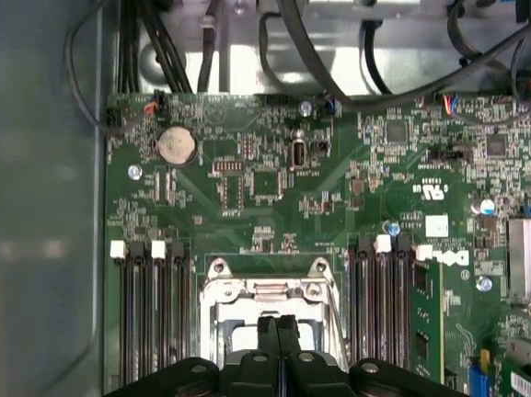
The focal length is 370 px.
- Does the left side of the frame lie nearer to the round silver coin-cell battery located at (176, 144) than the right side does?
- yes
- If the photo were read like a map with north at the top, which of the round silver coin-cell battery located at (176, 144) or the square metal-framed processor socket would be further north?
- the round silver coin-cell battery
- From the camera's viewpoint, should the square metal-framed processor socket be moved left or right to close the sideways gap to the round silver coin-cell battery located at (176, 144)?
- left
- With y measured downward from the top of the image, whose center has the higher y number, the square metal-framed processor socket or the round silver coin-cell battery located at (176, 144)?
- the square metal-framed processor socket
